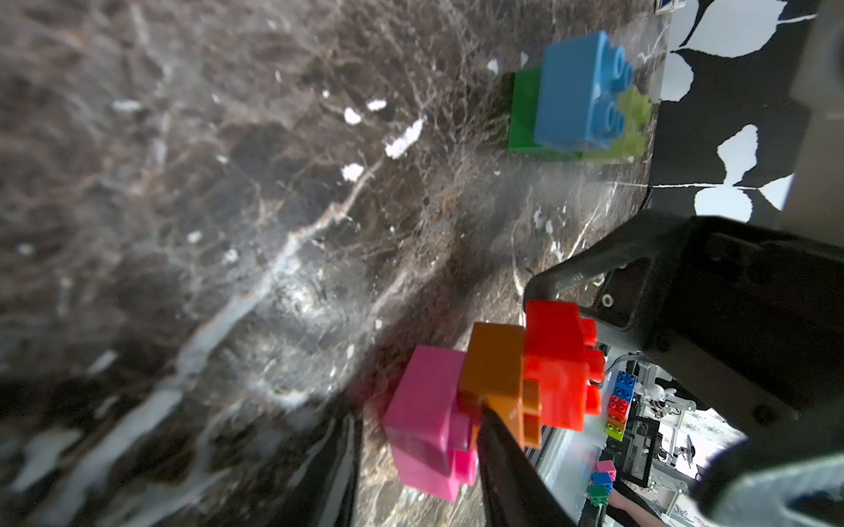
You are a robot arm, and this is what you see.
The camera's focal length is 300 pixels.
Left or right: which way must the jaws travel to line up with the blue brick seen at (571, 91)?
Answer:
Right
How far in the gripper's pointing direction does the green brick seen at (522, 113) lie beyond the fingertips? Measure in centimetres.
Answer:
8.4 centimetres
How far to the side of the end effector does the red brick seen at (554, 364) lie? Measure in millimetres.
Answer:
Right 45 millimetres
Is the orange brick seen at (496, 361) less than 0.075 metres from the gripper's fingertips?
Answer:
Yes
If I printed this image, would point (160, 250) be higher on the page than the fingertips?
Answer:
Yes
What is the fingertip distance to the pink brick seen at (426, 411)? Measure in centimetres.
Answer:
0.7 centimetres
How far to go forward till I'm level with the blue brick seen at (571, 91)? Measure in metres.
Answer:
0.054 metres
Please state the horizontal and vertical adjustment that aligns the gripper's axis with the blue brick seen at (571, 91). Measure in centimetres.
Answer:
Right 5.5 centimetres and up 8.9 centimetres
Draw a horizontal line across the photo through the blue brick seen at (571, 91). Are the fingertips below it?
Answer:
Yes
